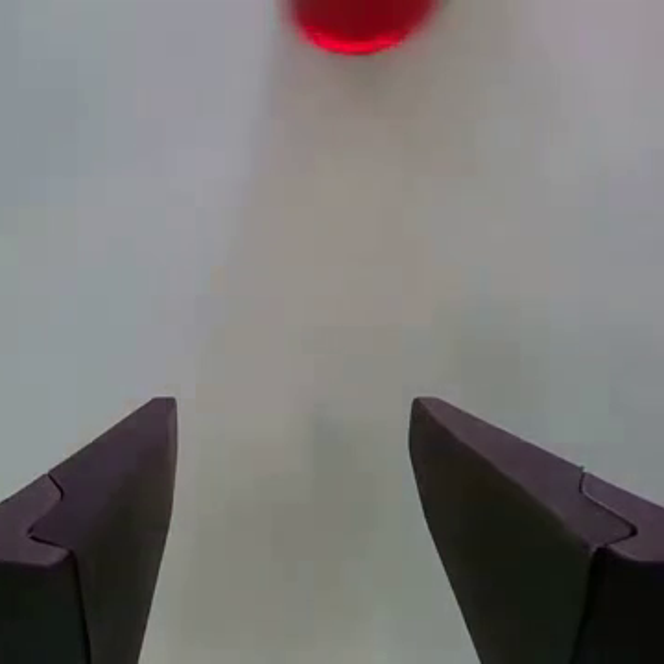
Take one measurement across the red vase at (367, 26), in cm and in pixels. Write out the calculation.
Actual size ≈ 3.9 cm
Opposite edges: (301, 26), (415, 26)
Size in the image = 415 − 301 = 114 px
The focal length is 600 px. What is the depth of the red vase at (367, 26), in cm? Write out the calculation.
Depth = focal length × actual size / size in the image = 600 × 3.9 / 114 = 20.5 cm
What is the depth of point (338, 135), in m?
0.210
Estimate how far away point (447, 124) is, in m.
0.203
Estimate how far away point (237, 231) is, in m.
0.212
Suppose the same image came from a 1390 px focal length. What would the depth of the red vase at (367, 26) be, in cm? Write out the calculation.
Depth = focal length × actual size / size in the image = 1390 × 3.9 / 114 = 47.6 cm
